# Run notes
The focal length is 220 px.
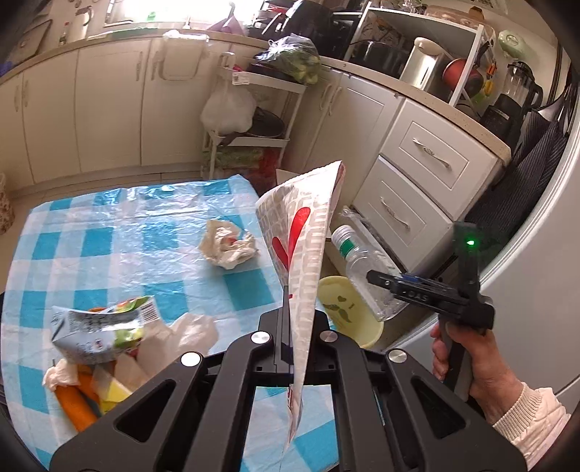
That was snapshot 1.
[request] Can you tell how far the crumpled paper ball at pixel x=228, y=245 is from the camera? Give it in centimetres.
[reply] Close to 29 centimetres.
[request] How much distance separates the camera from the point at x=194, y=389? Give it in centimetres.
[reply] It's 5 centimetres away.
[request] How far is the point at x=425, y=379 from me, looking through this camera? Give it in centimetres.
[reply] About 5 centimetres from the camera.
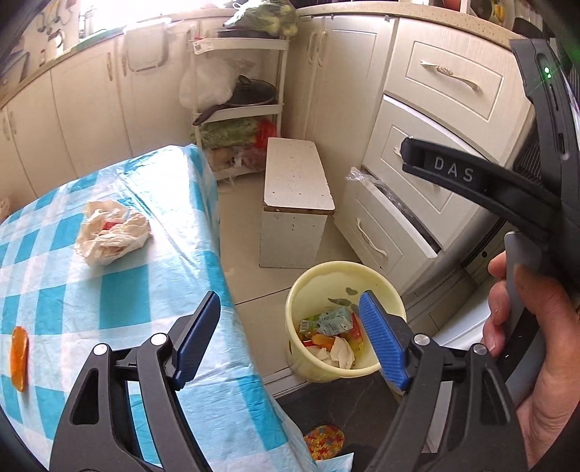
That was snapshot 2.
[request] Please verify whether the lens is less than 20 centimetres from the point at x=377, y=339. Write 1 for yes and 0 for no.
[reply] 1
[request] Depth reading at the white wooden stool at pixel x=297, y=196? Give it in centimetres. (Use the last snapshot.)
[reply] I'd estimate 53 centimetres.
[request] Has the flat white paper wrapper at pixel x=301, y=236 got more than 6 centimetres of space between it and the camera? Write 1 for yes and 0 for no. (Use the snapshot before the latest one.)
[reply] 1
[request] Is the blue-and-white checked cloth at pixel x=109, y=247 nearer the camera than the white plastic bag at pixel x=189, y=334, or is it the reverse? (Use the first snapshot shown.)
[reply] The closer one is the white plastic bag.
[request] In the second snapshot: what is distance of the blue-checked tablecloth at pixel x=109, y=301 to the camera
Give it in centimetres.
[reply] 14 centimetres.
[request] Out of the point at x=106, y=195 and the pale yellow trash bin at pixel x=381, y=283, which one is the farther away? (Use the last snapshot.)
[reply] the pale yellow trash bin at pixel x=381, y=283
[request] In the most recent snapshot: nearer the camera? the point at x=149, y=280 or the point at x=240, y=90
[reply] The point at x=149, y=280 is nearer.
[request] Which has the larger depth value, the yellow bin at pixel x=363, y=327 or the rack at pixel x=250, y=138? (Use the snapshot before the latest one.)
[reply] I think the rack.
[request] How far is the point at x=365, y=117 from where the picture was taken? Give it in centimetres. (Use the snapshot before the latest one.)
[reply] Estimated at 67 centimetres.
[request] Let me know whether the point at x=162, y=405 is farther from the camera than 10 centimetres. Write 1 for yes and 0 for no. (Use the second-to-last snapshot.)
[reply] 0
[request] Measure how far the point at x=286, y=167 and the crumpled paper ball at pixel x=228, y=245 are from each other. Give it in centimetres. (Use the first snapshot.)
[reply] It's about 93 centimetres.
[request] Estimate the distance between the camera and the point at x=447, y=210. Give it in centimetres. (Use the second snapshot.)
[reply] The point at x=447, y=210 sits about 37 centimetres away.
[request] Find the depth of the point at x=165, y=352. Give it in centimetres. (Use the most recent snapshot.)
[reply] Close to 7 centimetres.
